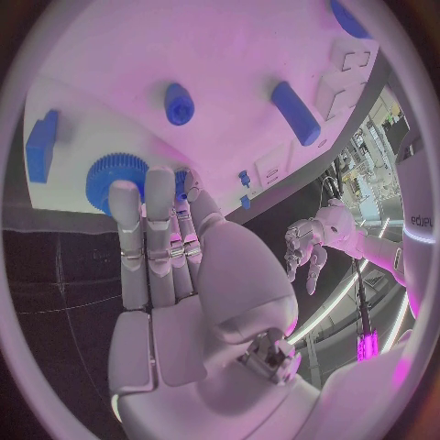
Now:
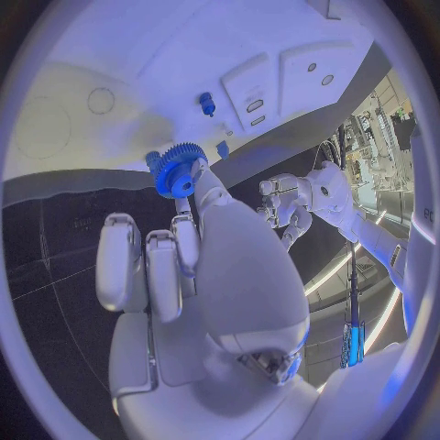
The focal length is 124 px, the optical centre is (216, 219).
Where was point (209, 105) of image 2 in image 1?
[246, 179]
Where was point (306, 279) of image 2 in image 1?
[317, 305]
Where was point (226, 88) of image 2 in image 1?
[257, 167]
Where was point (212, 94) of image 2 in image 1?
[247, 171]
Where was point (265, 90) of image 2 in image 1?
[280, 163]
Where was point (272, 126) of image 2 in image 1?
[281, 179]
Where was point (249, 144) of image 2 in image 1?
[263, 193]
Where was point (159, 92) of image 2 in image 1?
[217, 172]
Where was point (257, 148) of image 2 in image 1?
[268, 194]
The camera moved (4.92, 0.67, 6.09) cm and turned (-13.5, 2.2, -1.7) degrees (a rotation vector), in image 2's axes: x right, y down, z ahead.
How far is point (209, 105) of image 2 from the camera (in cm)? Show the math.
In image 1: (246, 179)
Lens distortion: too large to triangulate
Estimated depth ≈ 10.7 cm
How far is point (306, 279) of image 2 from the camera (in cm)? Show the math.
In image 1: (317, 305)
Lens distortion: too large to triangulate
Estimated depth ≈ 109.8 cm
